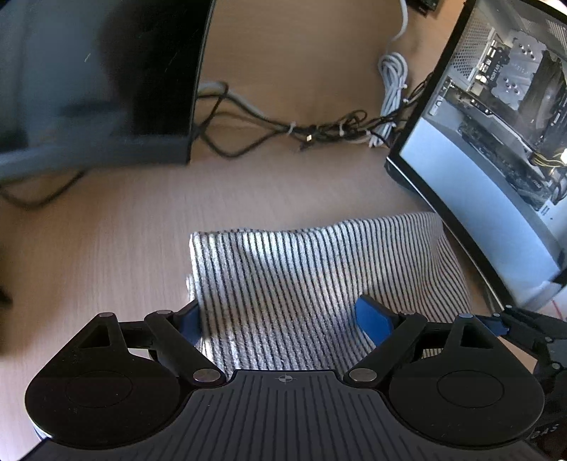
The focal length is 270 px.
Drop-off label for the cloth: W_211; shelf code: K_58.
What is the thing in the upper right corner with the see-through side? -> It is a computer case with its internal parts showing.
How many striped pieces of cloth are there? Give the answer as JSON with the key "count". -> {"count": 1}
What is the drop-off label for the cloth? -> W_211
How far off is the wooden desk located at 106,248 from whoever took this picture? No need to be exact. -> around 18 centimeters
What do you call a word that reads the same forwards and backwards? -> A palindrome
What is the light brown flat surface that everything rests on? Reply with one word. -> Desk
